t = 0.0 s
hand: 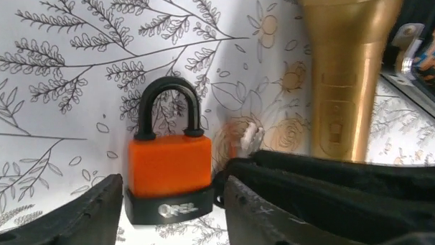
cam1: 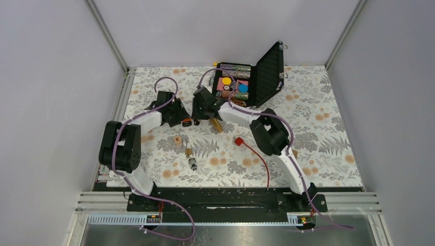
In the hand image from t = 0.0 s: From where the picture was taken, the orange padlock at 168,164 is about 14.7 centimetres away.
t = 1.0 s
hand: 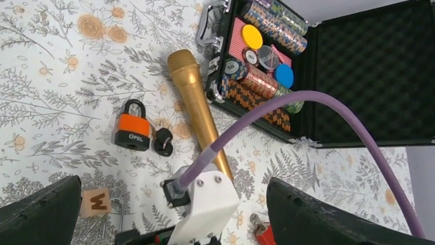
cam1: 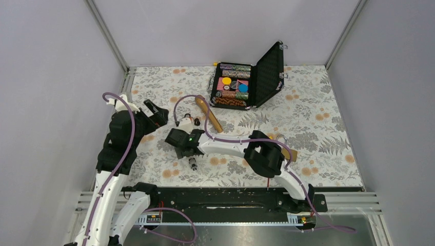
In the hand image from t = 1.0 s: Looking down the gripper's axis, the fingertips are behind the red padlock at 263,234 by 11.8 centimetres.
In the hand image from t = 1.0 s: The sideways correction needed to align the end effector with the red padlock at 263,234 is 13.9 centimetres right.
